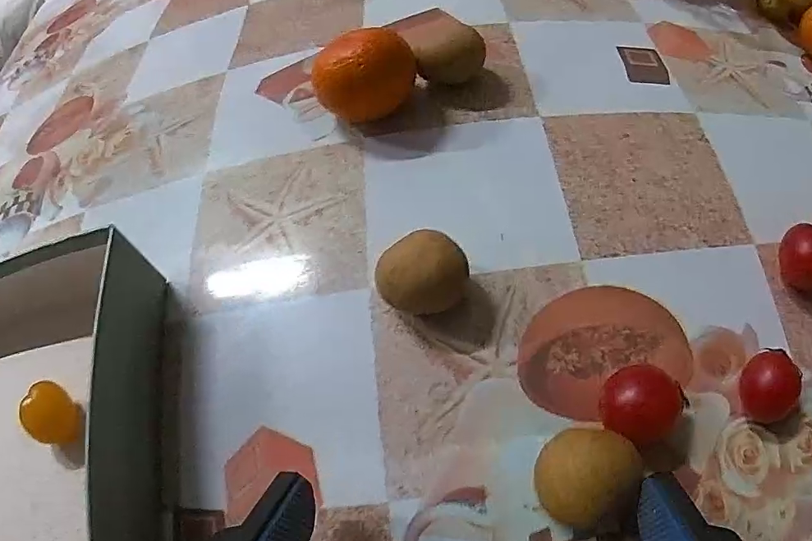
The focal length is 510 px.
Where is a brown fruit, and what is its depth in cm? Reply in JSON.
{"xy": [423, 272], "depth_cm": 13.2}
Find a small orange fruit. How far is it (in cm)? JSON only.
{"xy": [364, 75], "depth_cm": 15.3}
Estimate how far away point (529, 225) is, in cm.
16.0
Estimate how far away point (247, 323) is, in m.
0.150
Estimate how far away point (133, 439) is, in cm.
12.1
